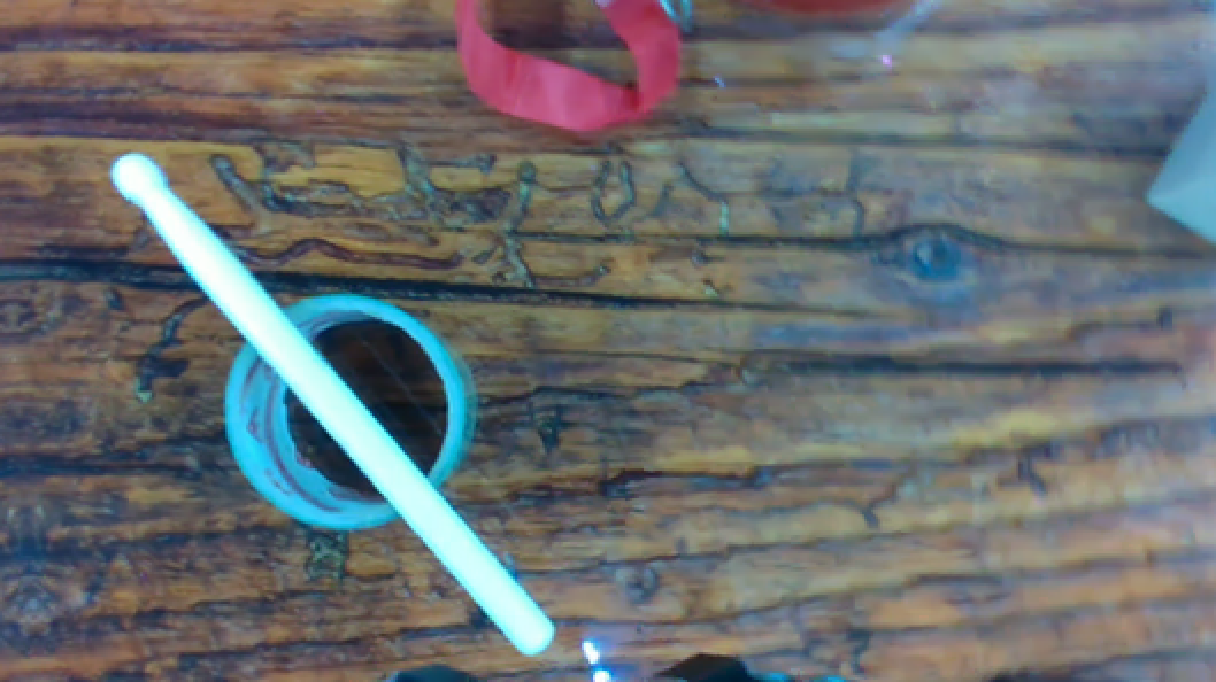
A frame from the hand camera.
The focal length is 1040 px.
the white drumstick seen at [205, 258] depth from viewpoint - 35.2 cm.
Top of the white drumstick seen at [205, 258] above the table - 7.6 cm.
